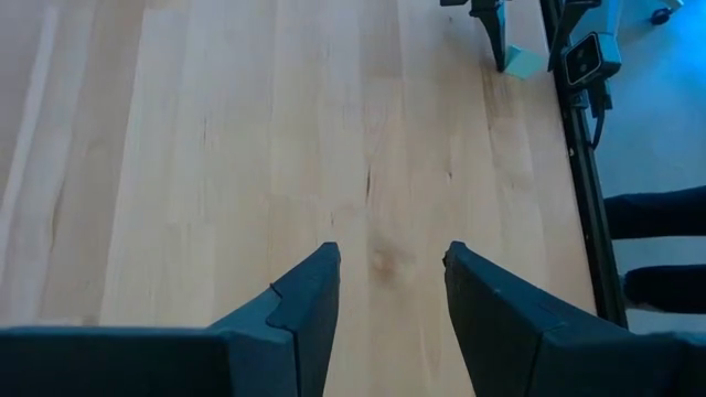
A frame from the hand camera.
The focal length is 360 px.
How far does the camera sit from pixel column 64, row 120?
The depth is 34.1 cm.
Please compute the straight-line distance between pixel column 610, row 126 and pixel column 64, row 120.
Just about 168.1 cm.
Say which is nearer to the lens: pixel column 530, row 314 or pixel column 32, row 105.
I'd say pixel column 530, row 314.
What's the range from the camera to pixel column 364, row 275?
34.3 cm from the camera.
